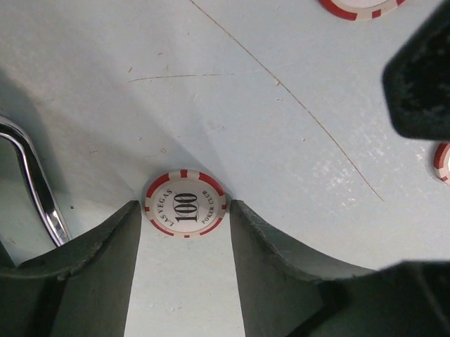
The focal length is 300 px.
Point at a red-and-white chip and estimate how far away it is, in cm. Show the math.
Location: (185, 196)
Edges: (145, 203), (226, 203)
Size in pixels = 226 - 145 = 81 px
Actual size ≈ 4.0 cm
Depth = focal length * actual size / size in pixels = 300 * 4.0 / 81 = 14.8 cm
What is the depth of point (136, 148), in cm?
13.5
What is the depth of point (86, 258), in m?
0.08
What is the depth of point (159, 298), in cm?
18.9
